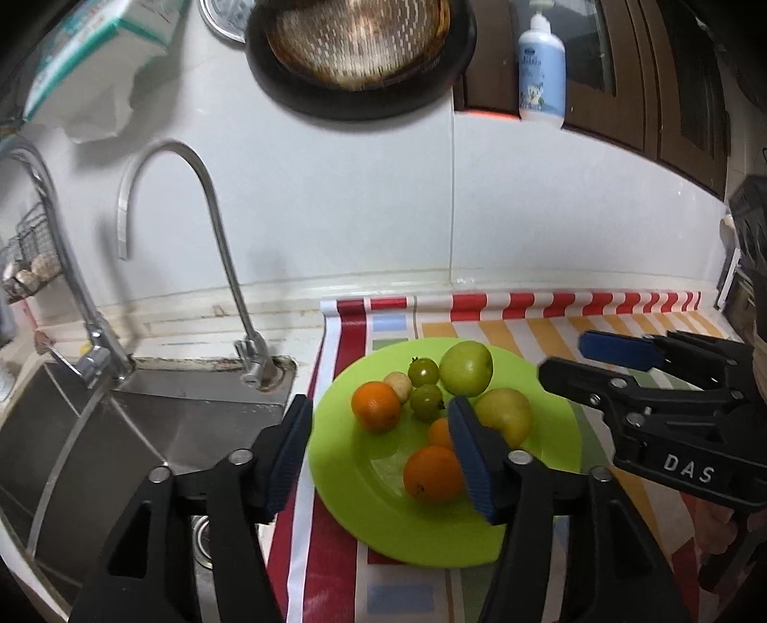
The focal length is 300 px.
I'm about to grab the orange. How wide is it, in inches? A grasp on the orange requires a jaw opening of about 1.3 inches.
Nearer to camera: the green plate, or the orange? Of the green plate and the orange, the lower depth value goes to the green plate.
